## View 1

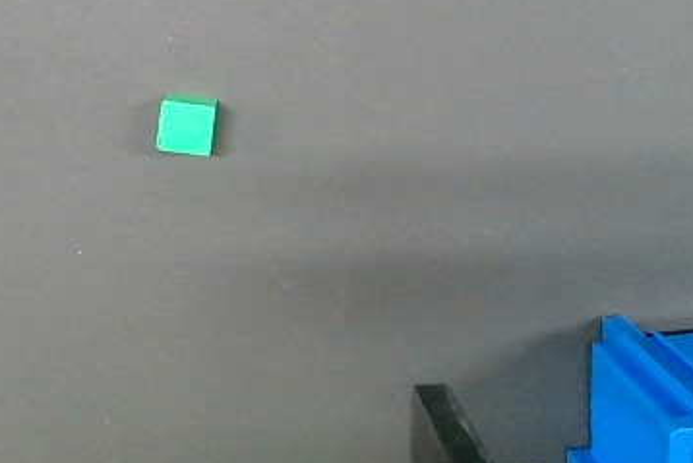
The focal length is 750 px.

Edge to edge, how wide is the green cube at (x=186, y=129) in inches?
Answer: 1.6
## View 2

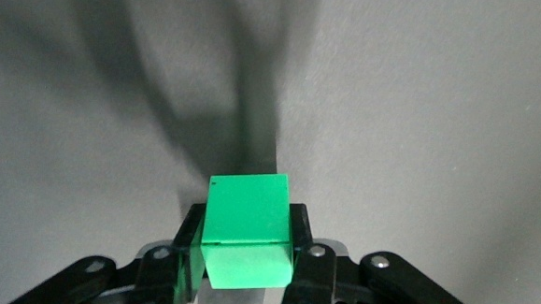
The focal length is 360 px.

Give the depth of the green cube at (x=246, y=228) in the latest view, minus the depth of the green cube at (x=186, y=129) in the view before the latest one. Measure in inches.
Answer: -15.0
